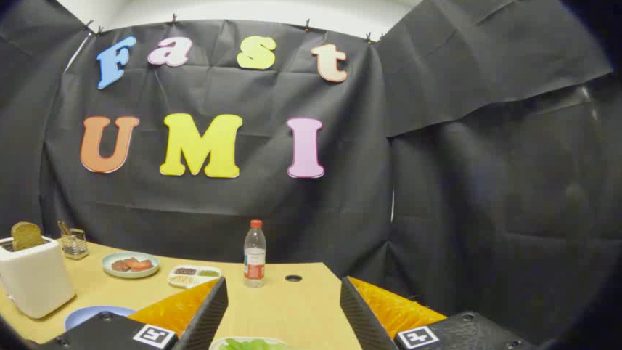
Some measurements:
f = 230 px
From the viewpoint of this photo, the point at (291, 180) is 103.7 cm away.
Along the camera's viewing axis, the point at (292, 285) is 63.1 cm out.
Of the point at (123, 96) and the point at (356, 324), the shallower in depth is the point at (356, 324).
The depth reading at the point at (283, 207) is 101.5 cm.
